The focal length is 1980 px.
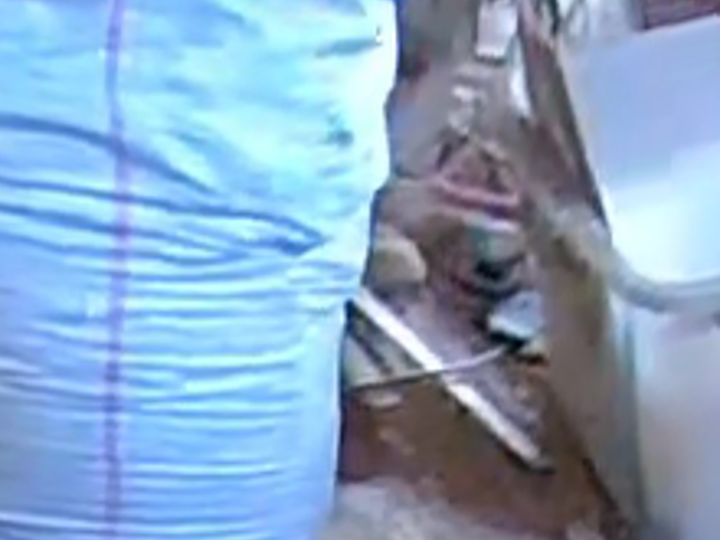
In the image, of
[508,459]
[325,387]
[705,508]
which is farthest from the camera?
[508,459]

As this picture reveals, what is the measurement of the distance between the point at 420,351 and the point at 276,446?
52.8 centimetres

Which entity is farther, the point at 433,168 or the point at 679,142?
the point at 433,168

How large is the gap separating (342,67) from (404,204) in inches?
24.71

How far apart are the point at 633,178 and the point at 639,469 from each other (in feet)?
0.882

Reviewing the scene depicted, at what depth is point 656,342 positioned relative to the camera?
1.666m

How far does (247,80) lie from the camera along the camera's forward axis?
1385 millimetres

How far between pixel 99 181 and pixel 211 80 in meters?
0.106

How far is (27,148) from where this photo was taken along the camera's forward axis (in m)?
1.373

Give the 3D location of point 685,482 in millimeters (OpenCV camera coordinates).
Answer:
(272, 178, 1680)

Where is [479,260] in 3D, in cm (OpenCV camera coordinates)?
(12.8, -1.1, 214.0)

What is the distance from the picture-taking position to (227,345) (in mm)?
1453

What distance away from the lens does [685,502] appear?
168.5 centimetres

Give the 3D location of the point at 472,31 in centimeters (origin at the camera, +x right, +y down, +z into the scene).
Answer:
(12.0, -25.4, 212.3)

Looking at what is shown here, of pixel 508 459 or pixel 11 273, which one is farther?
pixel 508 459

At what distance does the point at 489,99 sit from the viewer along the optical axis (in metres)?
2.265

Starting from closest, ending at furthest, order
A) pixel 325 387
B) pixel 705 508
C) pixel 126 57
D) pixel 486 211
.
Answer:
pixel 126 57
pixel 325 387
pixel 705 508
pixel 486 211

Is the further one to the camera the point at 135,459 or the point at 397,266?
the point at 397,266

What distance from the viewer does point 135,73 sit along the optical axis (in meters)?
1.355

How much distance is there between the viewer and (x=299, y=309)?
147.3 cm

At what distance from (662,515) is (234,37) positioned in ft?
1.957

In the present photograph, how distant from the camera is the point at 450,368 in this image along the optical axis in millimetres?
2031

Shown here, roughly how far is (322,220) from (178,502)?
0.244 m
